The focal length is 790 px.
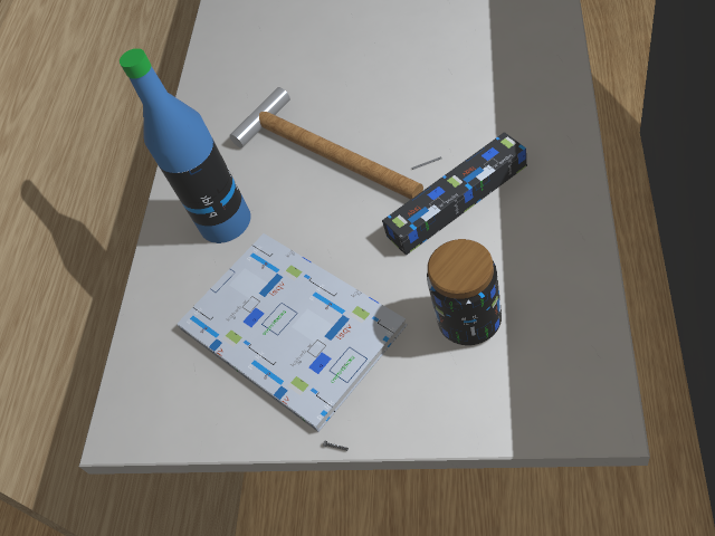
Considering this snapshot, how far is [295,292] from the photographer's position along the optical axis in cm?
100.3

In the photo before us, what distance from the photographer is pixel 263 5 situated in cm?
137.8

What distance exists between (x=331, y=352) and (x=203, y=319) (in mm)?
181

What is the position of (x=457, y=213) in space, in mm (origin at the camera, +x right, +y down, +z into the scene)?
(130, -70, 1027)

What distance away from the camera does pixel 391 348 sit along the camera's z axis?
0.94m

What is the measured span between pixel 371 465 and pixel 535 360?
0.723ft

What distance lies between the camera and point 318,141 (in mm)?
1128

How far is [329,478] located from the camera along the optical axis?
5.973 feet

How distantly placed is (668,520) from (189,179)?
1.23 meters

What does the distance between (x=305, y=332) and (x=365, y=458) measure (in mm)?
176

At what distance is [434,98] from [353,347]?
427 mm

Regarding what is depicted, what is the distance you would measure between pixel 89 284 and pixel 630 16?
1.92m

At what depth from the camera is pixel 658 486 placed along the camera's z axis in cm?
166.1

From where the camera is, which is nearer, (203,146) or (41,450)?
(203,146)

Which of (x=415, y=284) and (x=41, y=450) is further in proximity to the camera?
(x=41, y=450)

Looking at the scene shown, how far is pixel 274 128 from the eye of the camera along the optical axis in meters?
1.17

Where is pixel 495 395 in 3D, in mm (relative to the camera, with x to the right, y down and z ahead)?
(154, 143, 885)

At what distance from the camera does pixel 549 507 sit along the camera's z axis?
1.68 metres

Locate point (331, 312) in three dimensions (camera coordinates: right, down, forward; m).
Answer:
(-0.032, 0.054, 0.975)

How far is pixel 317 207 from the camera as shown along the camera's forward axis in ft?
3.59
